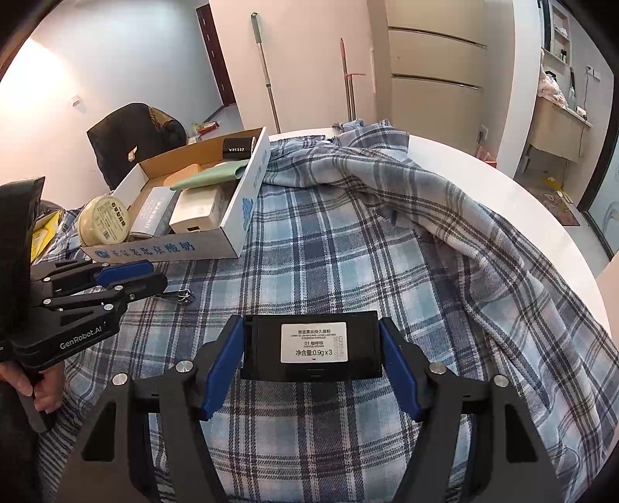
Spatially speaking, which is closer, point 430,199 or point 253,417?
point 253,417

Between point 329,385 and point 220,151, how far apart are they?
314 millimetres

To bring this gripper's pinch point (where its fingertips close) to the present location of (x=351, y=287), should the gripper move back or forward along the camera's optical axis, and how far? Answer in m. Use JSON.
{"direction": "forward", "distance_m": 0.036}

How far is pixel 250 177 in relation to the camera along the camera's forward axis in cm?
21.4

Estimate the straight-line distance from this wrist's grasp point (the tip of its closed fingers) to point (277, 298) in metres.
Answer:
0.05

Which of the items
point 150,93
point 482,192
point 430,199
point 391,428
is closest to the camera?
point 391,428

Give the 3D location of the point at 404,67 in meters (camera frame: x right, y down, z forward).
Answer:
(0.426, -0.855, 0.741)

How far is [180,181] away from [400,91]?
1107mm

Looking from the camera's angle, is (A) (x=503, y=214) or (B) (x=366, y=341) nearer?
(B) (x=366, y=341)

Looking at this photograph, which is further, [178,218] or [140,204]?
[140,204]

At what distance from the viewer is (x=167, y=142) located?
44.08 inches

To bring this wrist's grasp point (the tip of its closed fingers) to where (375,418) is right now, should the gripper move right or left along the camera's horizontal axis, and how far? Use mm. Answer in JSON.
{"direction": "right", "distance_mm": 37}

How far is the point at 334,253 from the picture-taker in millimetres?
188

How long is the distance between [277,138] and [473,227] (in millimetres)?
327

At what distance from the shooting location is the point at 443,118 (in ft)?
2.98

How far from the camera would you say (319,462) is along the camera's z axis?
0.318ft

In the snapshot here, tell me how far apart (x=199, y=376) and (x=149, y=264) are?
164mm

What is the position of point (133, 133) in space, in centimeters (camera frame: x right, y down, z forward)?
(-103.9, -73.9, 97.5)

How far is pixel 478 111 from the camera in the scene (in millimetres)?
817

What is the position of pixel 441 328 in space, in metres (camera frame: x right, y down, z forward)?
(0.088, 0.046, 0.135)

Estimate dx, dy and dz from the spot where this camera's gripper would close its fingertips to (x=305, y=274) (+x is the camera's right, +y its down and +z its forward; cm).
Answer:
(-0.4, -2.4, 5.0)

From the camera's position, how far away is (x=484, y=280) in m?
0.12

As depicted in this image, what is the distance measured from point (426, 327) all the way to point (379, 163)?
129 millimetres

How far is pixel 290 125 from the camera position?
1445 mm

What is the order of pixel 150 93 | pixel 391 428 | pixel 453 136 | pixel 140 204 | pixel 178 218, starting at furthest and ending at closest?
pixel 150 93, pixel 453 136, pixel 140 204, pixel 178 218, pixel 391 428

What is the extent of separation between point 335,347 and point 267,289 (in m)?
0.09

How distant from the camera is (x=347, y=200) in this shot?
22.1cm
